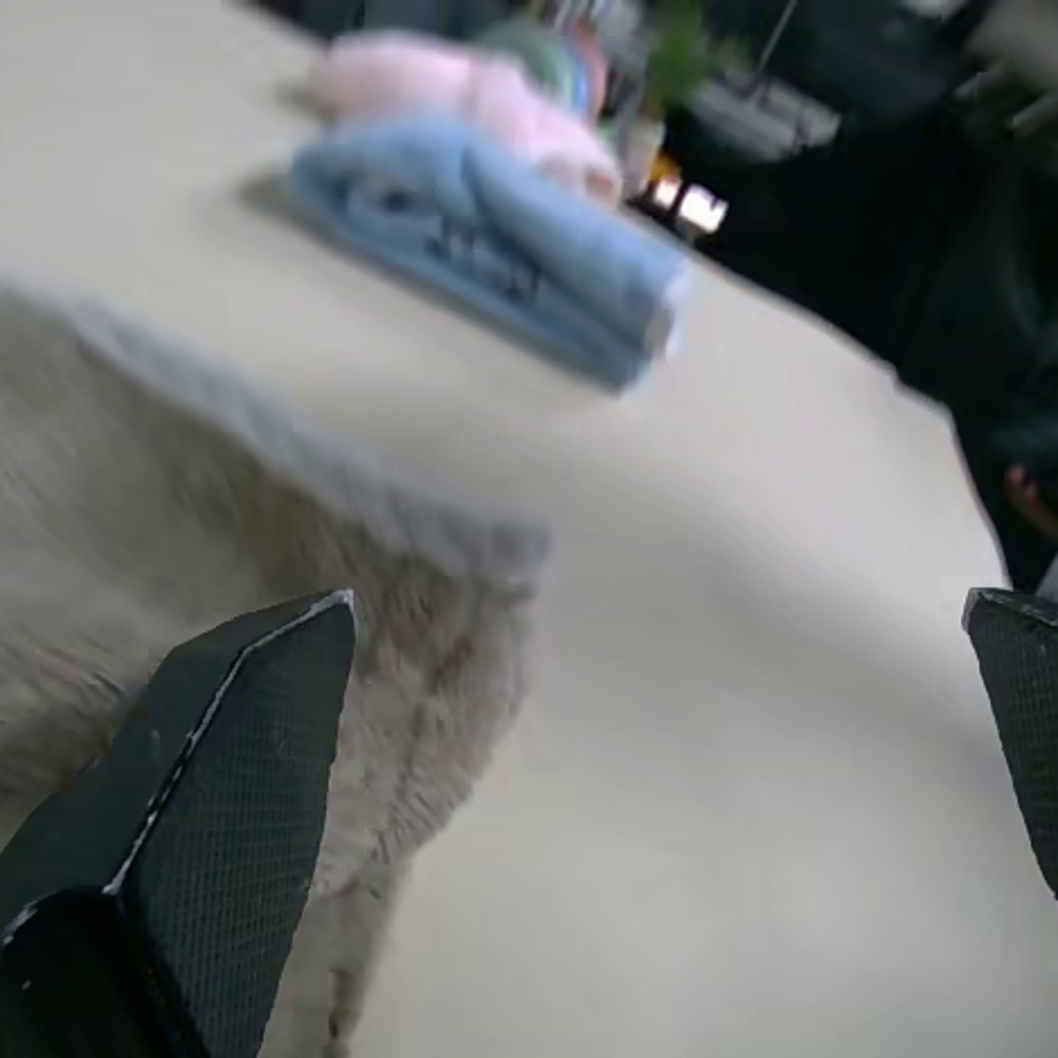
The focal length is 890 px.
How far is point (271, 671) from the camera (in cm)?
7.9
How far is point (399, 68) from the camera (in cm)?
48.1
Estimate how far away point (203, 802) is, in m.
0.065
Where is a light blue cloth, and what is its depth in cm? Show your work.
Pixel: (494, 228)
Opposite edges: (319, 139), (672, 328)
Span in the image = √((672 - 319)² + (328 - 139)²) = 400 px
Physical span ≈ 15.7 cm
Distance = focal length · physical span / span in the image = 890 · 15.7 / 400 = 34.9 cm
